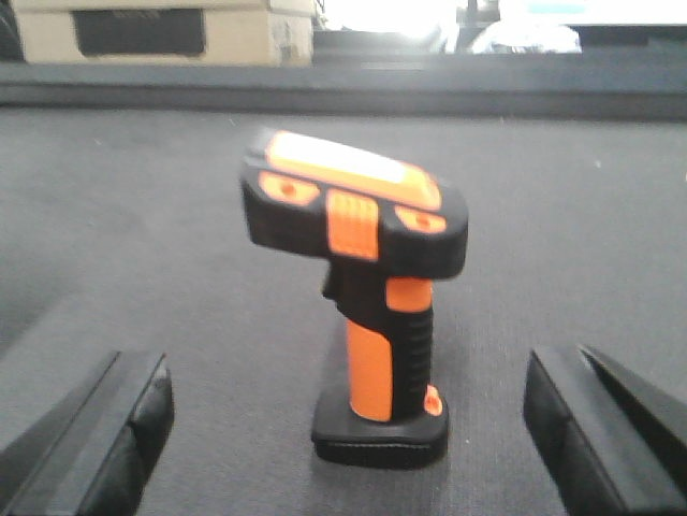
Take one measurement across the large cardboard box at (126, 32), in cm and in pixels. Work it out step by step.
True span: about 52.8 cm
Edge pixels: (20, 32), (311, 32)
Apparent span = 311 - 20 = 291 px
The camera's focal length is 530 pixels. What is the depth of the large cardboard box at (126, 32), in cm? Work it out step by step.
Distance from the camera = focal length * true span / apparent span = 530 * 52.8 / 291 = 96.2 cm
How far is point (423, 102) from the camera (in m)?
0.841
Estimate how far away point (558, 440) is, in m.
0.090
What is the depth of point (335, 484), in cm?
29.3
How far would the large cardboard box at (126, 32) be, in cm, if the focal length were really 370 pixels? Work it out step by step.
Distance from the camera = focal length * true span / apparent span = 370 * 52.8 / 291 = 67.1 cm
